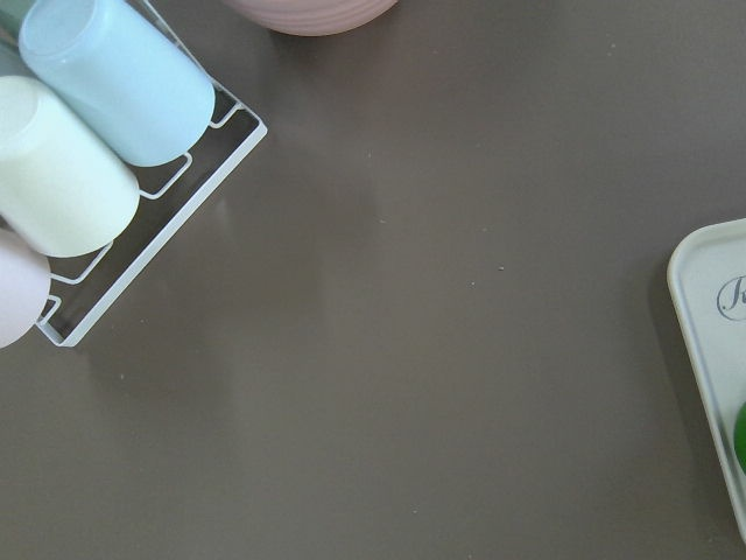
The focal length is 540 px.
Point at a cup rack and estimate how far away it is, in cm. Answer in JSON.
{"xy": [89, 282], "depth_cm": 41.4}
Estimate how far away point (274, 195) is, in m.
0.408
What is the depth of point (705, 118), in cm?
37.5
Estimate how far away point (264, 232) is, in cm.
40.4
